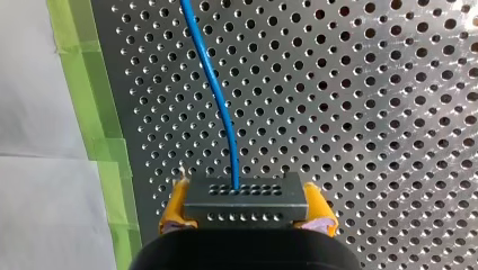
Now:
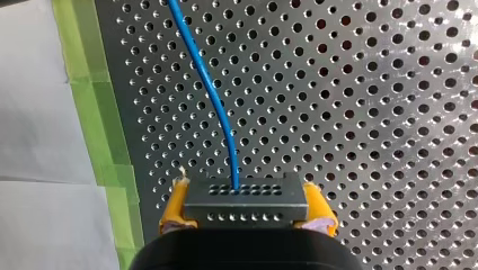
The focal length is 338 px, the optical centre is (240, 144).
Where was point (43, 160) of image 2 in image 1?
[32, 134]
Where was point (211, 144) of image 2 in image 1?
[205, 116]
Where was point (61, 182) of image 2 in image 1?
[51, 157]
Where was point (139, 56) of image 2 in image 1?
[130, 24]
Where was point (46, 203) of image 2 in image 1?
[37, 178]
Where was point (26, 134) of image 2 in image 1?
[14, 107]
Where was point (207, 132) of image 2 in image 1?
[201, 103]
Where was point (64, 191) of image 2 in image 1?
[55, 167]
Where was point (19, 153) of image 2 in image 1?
[8, 128]
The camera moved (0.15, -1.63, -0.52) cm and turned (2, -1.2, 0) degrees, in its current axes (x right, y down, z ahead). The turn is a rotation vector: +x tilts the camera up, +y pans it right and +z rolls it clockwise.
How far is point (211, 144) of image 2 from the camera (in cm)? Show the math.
Same point in image 1: (205, 116)
Lens distortion: small
Corrected for the turn = (205, 116) rotated by (-2, 1.2, 0) degrees = (212, 128)
Disparity in y = 128 - 144 = -16 px
Pixels from centre = 128 - 144 = -16 px
Depth = (focal length × move down - pixels from centre × move ahead) / disparity = (338 × (-1.63) - (-16) × (-0.52)) / (-16) = (-550.94 - 8.32) / (-16) = -559.26 / (-16) = 35.0 cm
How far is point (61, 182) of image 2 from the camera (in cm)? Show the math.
Same point in image 1: (51, 157)
Lens distortion: small
Corrected for the turn = (51, 157) rotated by (-2, 1.2, 0) degrees = (60, 169)
Disparity in y = 169 - 182 = -13 px
Pixels from centre = 169 - 144 = 25 px
Depth = (focal length × move down - pixels from centre × move ahead) / disparity = (338 × (-1.63) - 25 × (-0.52)) / (-13) = (-550.94 - (-13)) / (-13) = -537.94 / (-13) = 41.4 cm
